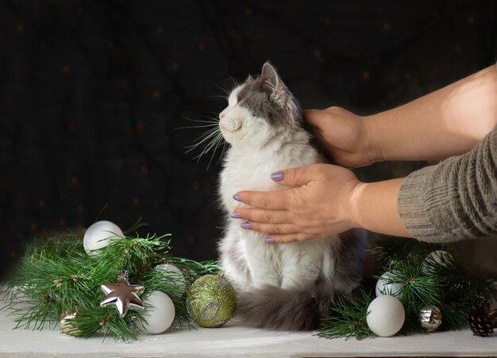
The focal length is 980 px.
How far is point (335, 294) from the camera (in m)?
1.420
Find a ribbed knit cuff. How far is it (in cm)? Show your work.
Position in the image: (417, 205)
Endpoints: (414, 171), (421, 240)
Size in pixels = sqrt((421 - 414)^2 + (240 - 171)^2) = 69 px
Physical size ≈ 8.5 cm
Distance from the camera = focal length * physical size / size in pixels = 980 * 8.5 / 69 = 120.7 cm
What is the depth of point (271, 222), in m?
1.442
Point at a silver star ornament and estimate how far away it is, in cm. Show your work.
Position in the image: (122, 294)
Endpoints: (102, 288), (144, 305)
Size in pixels = sqrt((144 - 102)^2 + (305 - 288)^2) = 45 px
Physical size ≈ 6.1 cm
Distance from the camera = focal length * physical size / size in pixels = 980 * 6.1 / 45 = 132.8 cm
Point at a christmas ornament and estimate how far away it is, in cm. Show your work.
Position in the image: (211, 301)
Endpoints: (209, 326), (213, 275)
Size in pixels = sqrt((213 - 209)^2 + (326 - 275)^2) = 51 px
Physical size ≈ 7.4 cm
Distance from the camera = focal length * physical size / size in pixels = 980 * 7.4 / 51 = 142.2 cm
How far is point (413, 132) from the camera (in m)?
1.537
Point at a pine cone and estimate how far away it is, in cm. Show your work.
Position in the image: (482, 320)
Endpoints: (480, 336), (485, 301)
Size in pixels = sqrt((485 - 480)^2 + (336 - 301)^2) = 35 px
Physical size ≈ 4.9 cm
Distance from the camera = focal length * physical size / size in pixels = 980 * 4.9 / 35 = 137.2 cm
